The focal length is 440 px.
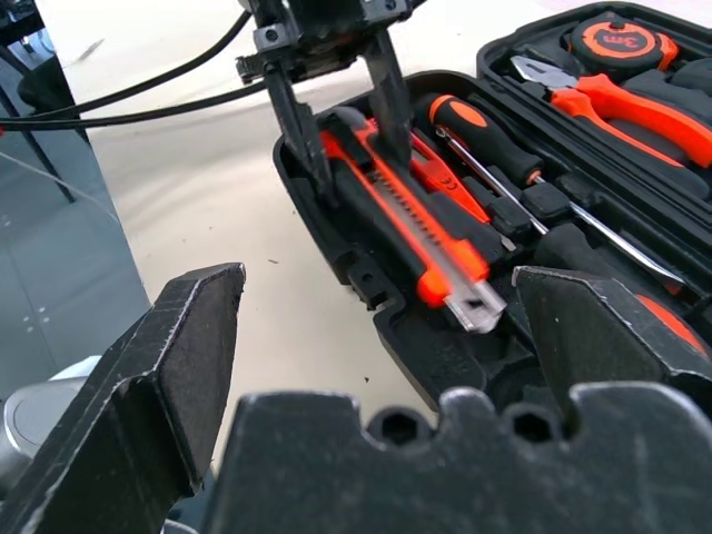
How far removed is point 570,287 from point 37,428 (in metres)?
0.381

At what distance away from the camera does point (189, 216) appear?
0.891 feet

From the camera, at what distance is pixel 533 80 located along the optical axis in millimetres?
279

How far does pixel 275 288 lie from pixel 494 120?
0.541 feet

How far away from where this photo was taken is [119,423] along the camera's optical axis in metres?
0.057

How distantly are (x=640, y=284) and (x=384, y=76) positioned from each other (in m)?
0.155

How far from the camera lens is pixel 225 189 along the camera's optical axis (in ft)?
0.925

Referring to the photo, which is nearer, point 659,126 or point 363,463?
point 363,463

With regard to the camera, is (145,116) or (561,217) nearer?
(561,217)

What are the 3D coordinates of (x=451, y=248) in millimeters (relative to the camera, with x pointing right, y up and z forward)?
(44, 7, 192)

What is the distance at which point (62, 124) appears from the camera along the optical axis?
31.2 cm

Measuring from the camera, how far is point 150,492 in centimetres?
6.2

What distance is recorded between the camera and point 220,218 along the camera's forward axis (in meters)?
0.267

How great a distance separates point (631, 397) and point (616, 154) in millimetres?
217

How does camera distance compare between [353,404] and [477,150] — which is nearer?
[353,404]

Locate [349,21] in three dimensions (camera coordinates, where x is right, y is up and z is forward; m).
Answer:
(0.000, 0.111, 0.199)

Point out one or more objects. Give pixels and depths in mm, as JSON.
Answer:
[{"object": "tape measure", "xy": [614, 38], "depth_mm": 289}]

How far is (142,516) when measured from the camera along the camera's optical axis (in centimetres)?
6.0
